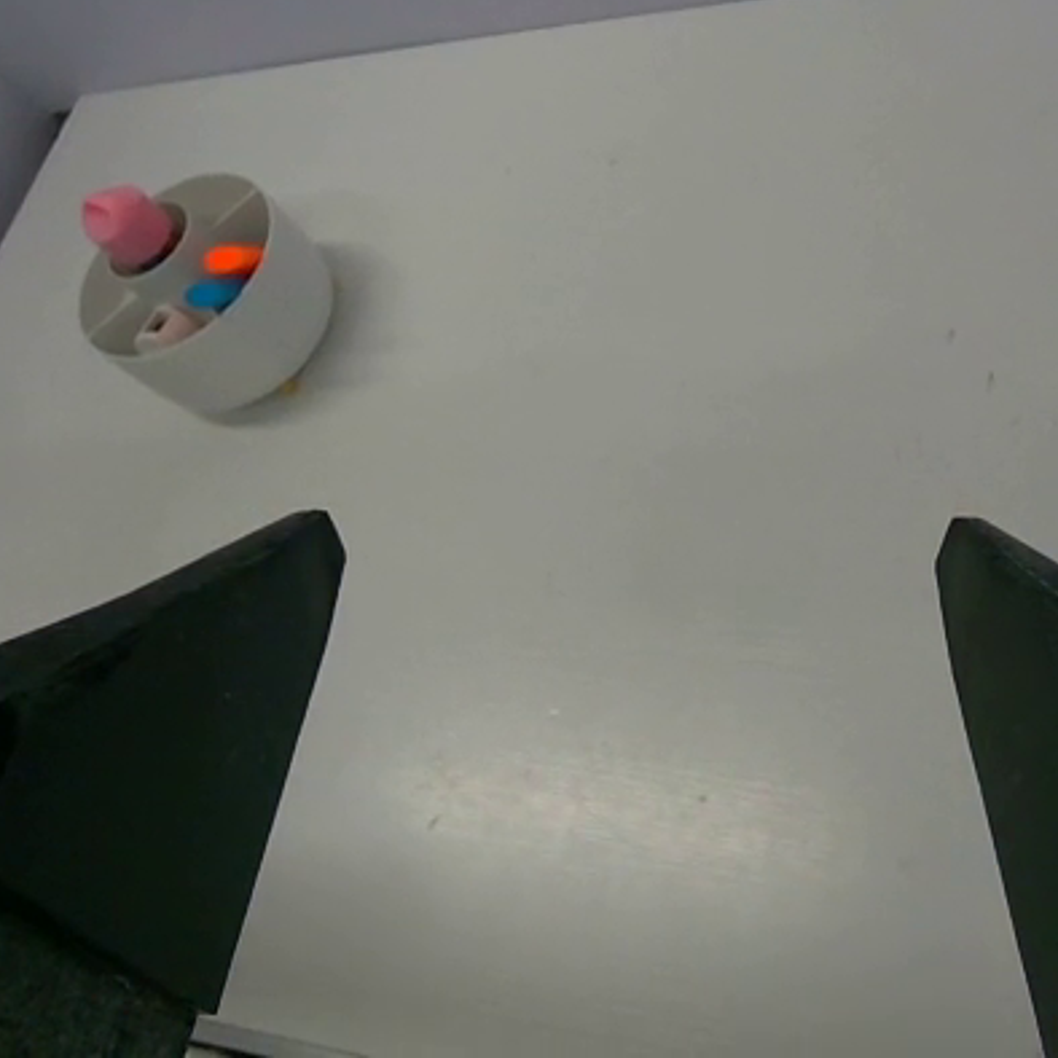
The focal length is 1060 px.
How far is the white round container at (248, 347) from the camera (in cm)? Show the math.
Actual span ~ 13.5 cm
Edge pixels: (134, 375), (288, 221)
Apparent span = sqrt((288 - 134)**2 + (375 - 221)**2) = 218 px
Depth = focal length * actual span / apparent span = 1060 * 13.5 / 218 = 65.6 cm
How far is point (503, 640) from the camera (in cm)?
58.7
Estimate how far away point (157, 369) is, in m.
0.65
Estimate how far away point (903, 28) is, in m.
0.71
